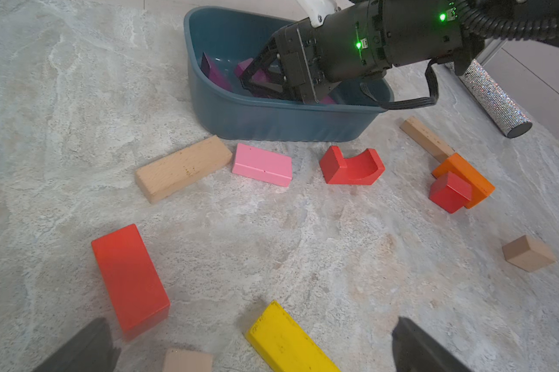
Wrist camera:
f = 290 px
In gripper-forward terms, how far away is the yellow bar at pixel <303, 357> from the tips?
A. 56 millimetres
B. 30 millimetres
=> A
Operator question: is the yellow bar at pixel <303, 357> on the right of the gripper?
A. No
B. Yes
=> B
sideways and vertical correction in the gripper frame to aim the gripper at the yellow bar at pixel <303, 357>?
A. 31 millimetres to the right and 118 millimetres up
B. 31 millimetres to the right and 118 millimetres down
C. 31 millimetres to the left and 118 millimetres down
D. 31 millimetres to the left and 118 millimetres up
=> B
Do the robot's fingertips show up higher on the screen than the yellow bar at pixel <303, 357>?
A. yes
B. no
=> A
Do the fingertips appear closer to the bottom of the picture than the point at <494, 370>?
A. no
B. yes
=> A
